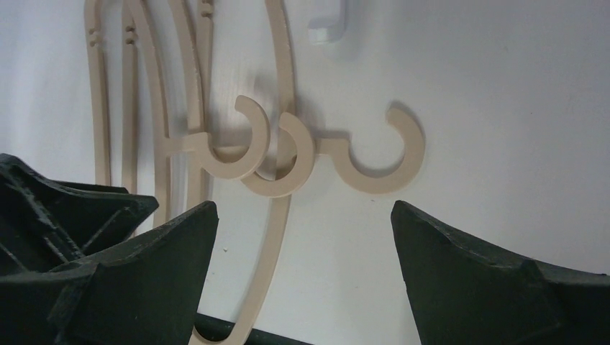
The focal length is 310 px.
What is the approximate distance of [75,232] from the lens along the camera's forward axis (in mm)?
220

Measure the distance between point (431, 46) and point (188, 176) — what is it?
0.258 meters

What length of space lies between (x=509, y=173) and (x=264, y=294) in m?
0.236

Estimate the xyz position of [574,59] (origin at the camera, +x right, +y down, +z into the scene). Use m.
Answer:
(0.204, -0.087, 0.235)

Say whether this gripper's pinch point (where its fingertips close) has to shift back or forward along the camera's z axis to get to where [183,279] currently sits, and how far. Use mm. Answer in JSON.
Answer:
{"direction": "back", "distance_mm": 43}

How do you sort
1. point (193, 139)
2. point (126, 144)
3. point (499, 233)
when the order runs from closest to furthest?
point (499, 233) → point (193, 139) → point (126, 144)

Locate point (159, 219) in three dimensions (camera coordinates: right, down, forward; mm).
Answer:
(-155, 49, 323)

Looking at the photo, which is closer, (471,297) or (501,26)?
(471,297)

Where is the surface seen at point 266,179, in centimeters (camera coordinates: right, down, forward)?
(-3.9, 0.6, 29.7)

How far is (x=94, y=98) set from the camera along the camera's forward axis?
0.353 metres

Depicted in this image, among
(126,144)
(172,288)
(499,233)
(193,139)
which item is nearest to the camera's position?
(172,288)

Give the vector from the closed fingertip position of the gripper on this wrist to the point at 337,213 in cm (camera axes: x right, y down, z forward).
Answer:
(2.8, 2.0, 12.8)

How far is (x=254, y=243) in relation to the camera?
29.7 cm

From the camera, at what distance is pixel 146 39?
33.6 cm

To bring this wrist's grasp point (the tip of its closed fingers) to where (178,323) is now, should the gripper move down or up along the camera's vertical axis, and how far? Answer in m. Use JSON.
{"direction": "down", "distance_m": 0.034}

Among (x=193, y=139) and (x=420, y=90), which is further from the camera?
(x=193, y=139)

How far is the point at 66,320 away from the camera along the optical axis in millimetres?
56

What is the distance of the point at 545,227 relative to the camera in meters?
0.235

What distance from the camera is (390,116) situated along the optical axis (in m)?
0.268

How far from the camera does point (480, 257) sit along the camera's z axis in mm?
80

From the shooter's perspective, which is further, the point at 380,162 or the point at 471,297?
the point at 380,162

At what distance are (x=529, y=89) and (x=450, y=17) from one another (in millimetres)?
86

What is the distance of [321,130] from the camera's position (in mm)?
285

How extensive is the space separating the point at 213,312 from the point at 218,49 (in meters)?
0.265

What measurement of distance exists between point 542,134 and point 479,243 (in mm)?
201

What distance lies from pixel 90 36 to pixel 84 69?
39mm

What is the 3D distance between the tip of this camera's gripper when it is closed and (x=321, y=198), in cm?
13.3
